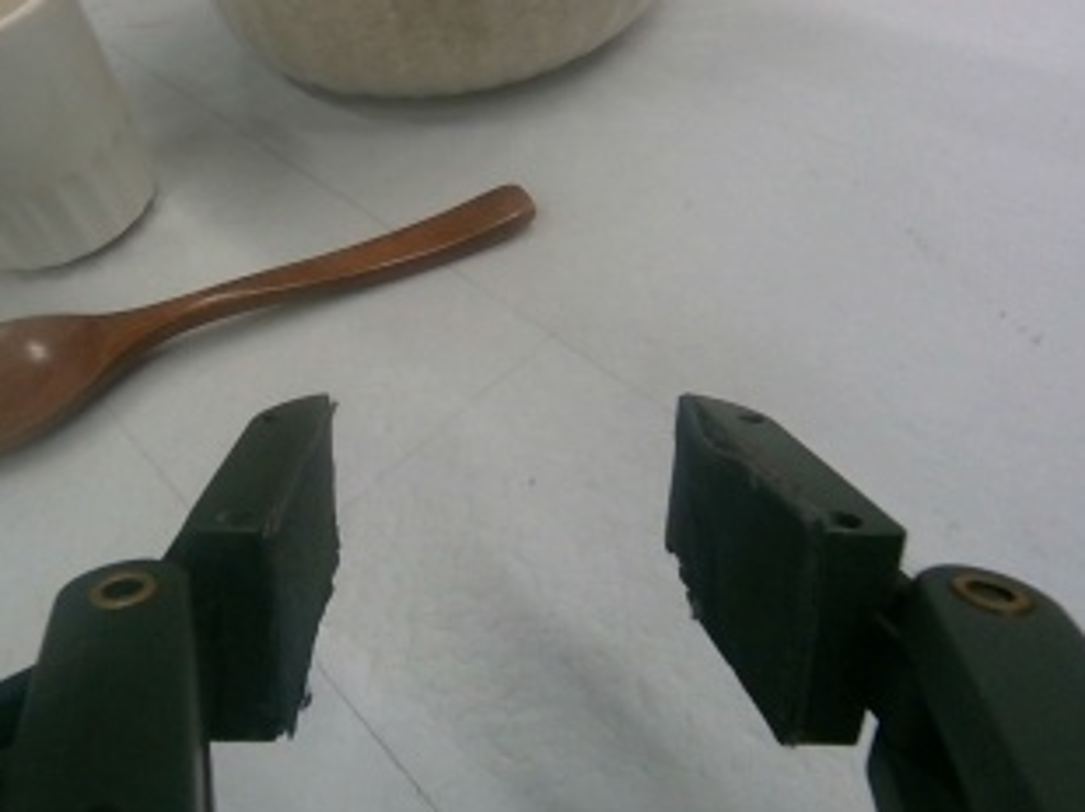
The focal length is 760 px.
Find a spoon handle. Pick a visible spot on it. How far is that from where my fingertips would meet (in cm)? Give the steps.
Where the fingertips would meet: at (496, 456), depth ≈ 11.2 cm
Spoon handle: at (484, 218), depth ≈ 21.0 cm
Ahead = object depth - fingertip depth = 21.0 - 11.2 = 9.8 cm
Right of the fingertips ≈ 0.5 cm
Down from the fingertips ≈ -6.0 cm
Distance = √(ahead² + right² + down²) = √(9.8² + 0.5² + (-6.0)²) = 11.5 cm
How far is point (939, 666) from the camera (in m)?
0.060
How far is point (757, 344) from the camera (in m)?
0.181
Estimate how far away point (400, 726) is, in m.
0.139
